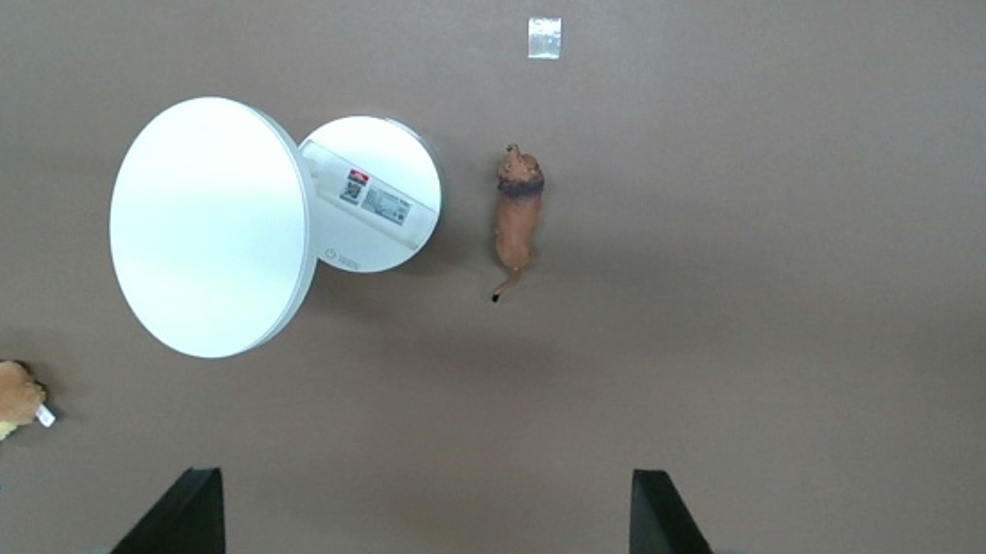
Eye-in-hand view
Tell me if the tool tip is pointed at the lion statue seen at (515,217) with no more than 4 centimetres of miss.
no

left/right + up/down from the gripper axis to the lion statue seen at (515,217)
right 3.9 centimetres / up 3.8 centimetres

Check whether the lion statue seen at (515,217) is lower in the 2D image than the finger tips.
no

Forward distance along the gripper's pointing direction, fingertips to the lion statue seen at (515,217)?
about 33.3 centimetres

